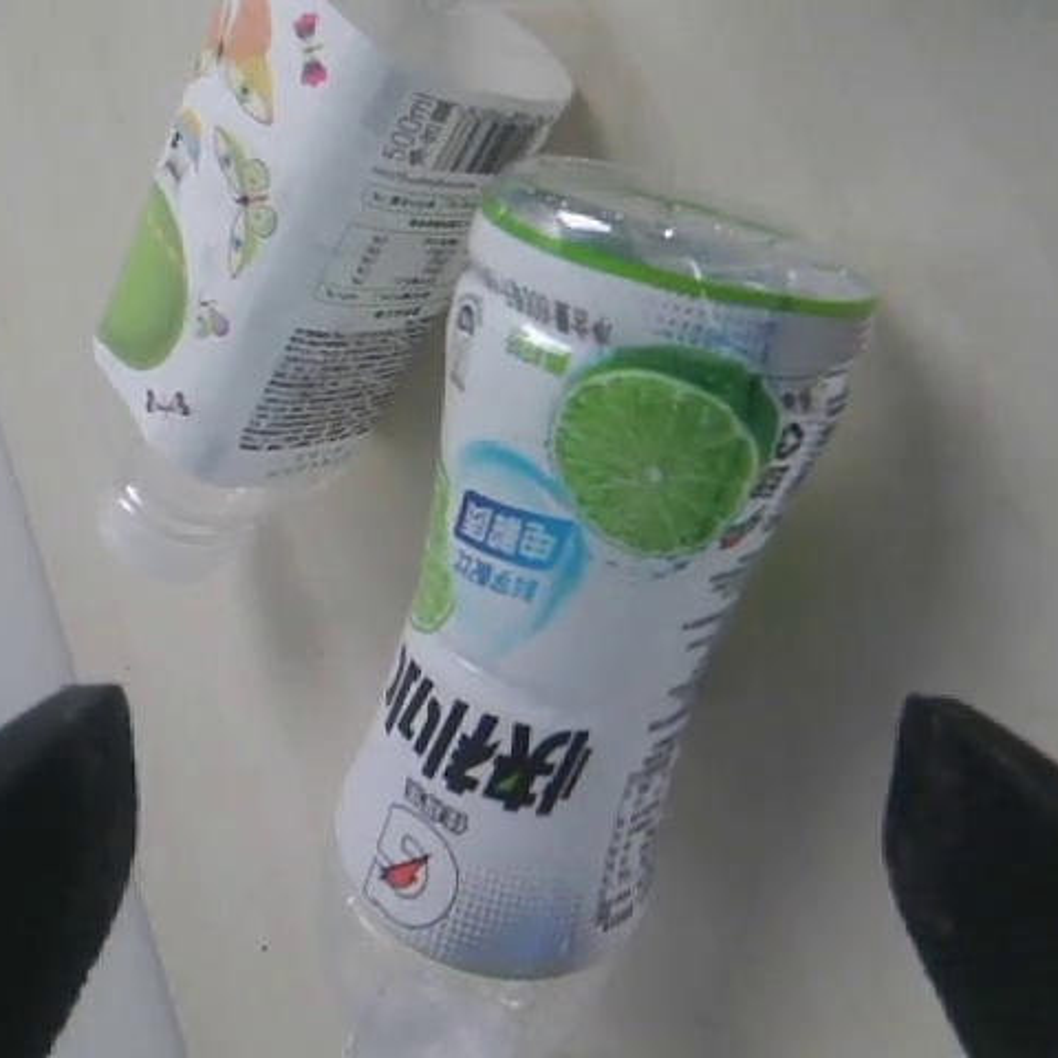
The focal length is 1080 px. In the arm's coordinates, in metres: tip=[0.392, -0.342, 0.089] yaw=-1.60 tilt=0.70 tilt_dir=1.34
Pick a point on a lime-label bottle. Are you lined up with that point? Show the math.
Lime-label bottle: pixel (585, 640)
Spot straight below the gripper: (900, 547)
Offset right in the image ≈ -0.031 m
Offset up in the image ≈ -0.009 m
Image right, in the arm's axes = (cos(yaw), sin(yaw)) = (cos(-1.60), sin(-1.60)) = (-0.029, -1.000)
Image up, in the arm's axes = (-sin(yaw), cos(yaw)) = (1.000, -0.029)
Move = offset right × image right + offset up × image up = -0.031 × (-0.029, -1.000) + (-0.009) × (1.000, -0.029) = (-0.008, 0.031) m
Target = tip + move = (0.392, -0.342) + (-0.008, 0.031) = (0.384, -0.311) m
Length of the move = √((-0.008)² + 0.031²) = 0.032 m
Lined up (within 0.02 m)? 0.032 ≥ 0.02, so no
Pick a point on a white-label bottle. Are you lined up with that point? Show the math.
White-label bottle: pixel (300, 245)
Spot straight below the gripper: (900, 547)
Offset right in the image ≈ -0.104 m
Offset up in the image ≈ 0.054 m
Image right, in the arm's axes = (cos(yaw), sin(yaw)) = (cos(-1.60), sin(-1.60)) = (-0.029, -1.000)
Image up, in the arm's axes = (-sin(yaw), cos(yaw)) = (1.000, -0.029)
Move = offset right × image right + offset up × image up = -0.104 × (-0.029, -1.000) + 0.054 × (1.000, -0.029) = (0.057, 0.102) m
Target = tip + move = (0.392, -0.342) + (0.057, 0.102) = (0.449, -0.240) m
Length of the move = √(0.057² + 0.102²) = 0.117 m
Lined up (within 0.02 m)? 0.117 ≥ 0.02, so no
